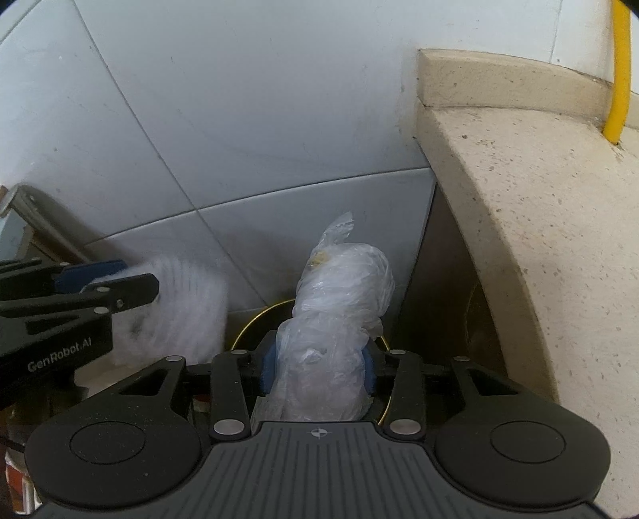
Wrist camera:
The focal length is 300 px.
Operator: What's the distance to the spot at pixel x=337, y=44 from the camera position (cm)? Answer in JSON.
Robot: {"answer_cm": 14.4}
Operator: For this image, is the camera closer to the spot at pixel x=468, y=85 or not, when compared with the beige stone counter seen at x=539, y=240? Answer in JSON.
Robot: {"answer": false}
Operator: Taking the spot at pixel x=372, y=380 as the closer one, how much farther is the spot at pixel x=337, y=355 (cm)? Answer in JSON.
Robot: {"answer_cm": 2.2}
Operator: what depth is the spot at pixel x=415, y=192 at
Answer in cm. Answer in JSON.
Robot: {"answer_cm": 26.9}
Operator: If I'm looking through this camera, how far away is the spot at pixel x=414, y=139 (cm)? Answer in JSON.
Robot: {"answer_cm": 21.6}
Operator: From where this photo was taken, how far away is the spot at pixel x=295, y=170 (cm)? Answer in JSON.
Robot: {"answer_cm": 23.7}
